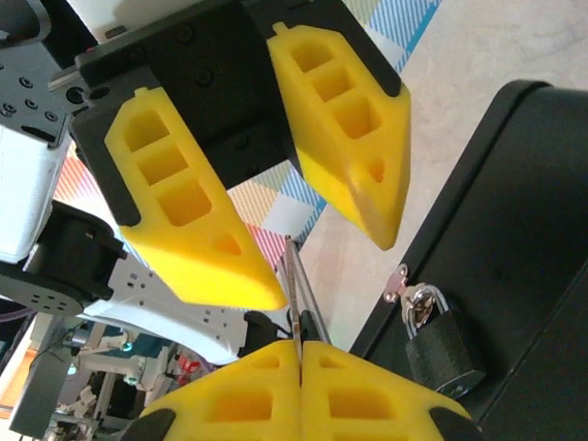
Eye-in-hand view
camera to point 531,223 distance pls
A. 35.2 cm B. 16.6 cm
B
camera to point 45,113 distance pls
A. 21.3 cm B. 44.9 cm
A
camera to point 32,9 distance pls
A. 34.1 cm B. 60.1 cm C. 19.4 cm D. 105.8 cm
C
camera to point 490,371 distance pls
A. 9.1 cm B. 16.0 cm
B
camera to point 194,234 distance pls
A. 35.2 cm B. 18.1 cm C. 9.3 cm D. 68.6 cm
C
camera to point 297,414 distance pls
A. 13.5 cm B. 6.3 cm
B
